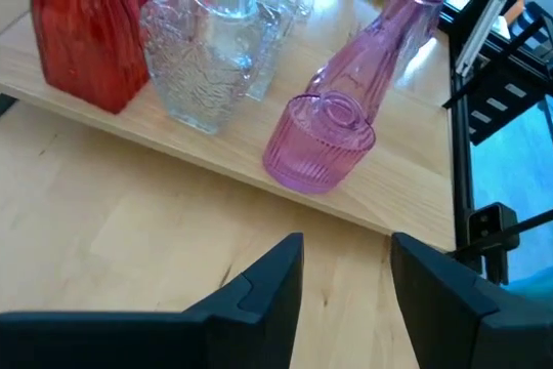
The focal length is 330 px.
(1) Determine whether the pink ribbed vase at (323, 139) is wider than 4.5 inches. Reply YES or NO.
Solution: NO
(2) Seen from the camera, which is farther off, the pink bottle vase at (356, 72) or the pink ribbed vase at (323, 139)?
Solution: pink bottle vase
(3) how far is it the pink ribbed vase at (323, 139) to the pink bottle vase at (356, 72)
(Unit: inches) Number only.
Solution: 2.9
